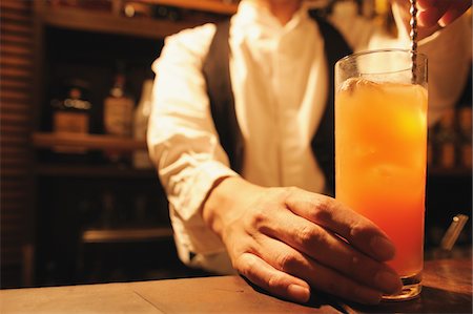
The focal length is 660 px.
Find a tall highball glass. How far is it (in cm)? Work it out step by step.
Position in the image: (384, 150)
Edges: (373, 51), (403, 297)
Apparent size = √((403 - 373)² + (297 - 51)²) = 248 px
True size ≈ 15.5 cm
Distance = focal length × true size / apparent size = 660 × 15.5 / 248 = 41.2 cm
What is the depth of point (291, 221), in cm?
41.8
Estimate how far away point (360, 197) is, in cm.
41.6
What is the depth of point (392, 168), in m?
0.41
